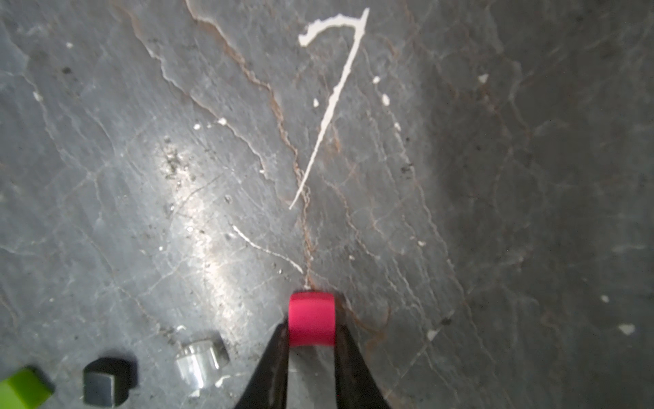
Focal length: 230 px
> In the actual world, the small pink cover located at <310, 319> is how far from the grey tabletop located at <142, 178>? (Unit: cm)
8.2 cm
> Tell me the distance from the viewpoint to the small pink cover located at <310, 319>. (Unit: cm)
8.8 cm
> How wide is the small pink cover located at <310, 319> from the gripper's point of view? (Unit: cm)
1.8 cm
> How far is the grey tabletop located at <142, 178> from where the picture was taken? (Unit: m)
0.089 m
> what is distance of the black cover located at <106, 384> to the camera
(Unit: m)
0.095 m
